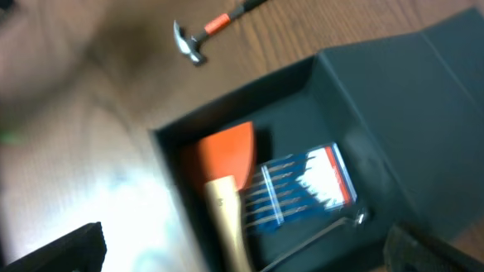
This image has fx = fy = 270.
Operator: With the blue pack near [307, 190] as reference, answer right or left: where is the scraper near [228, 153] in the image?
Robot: left
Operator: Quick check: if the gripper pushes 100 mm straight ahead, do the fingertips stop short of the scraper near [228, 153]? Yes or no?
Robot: Yes
